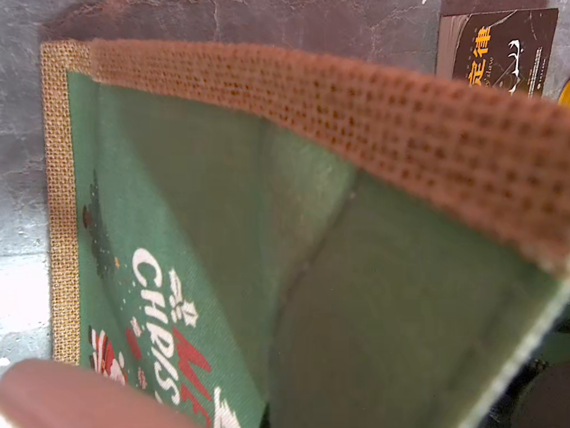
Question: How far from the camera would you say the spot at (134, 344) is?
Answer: 196 millimeters

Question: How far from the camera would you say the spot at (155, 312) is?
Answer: 167 millimeters

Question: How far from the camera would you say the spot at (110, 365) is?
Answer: 225 millimeters

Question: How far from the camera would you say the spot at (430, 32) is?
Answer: 364 millimeters

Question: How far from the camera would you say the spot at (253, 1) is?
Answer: 257 millimeters

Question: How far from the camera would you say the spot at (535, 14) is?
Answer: 425 millimeters

